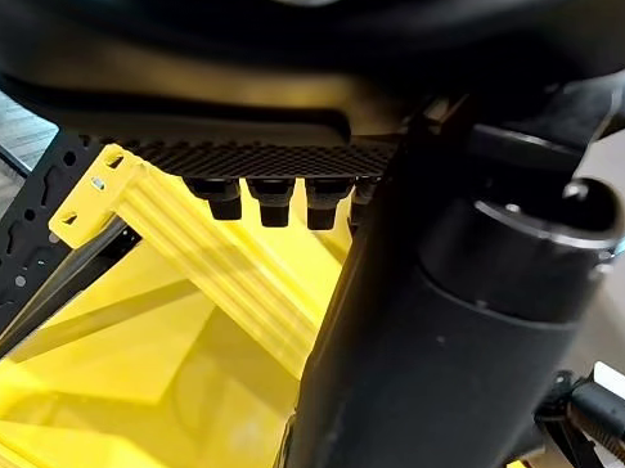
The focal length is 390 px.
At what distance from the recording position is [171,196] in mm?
264

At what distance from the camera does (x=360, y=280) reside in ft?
0.239

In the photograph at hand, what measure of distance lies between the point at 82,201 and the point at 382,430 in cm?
28.0

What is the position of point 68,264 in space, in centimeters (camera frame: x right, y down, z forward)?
(-20.5, 2.6, 32.1)

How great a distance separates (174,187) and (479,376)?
0.776ft

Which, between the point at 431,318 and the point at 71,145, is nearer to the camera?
the point at 431,318

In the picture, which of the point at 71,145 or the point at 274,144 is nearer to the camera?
the point at 274,144

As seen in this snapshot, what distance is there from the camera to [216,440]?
546mm

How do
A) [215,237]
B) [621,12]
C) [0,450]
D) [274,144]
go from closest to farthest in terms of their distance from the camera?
[621,12] < [274,144] < [215,237] < [0,450]

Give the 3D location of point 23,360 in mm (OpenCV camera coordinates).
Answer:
(-378, 166, 492)

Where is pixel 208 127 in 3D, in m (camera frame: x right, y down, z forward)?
(-0.016, -0.016, 0.061)

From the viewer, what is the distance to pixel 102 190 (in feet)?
0.888

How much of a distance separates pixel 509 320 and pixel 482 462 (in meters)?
0.032

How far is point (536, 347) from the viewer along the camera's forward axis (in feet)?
0.206

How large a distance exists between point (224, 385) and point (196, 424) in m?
0.068

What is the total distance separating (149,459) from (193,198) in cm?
42.5

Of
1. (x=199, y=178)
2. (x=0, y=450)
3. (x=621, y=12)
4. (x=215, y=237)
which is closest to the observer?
(x=621, y=12)

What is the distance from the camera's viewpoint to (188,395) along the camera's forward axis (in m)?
0.555

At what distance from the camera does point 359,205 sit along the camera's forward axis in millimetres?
139

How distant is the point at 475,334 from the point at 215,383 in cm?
58.6

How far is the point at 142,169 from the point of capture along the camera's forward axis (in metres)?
0.257

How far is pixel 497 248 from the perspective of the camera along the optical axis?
0.057 metres

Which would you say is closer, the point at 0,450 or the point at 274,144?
the point at 274,144
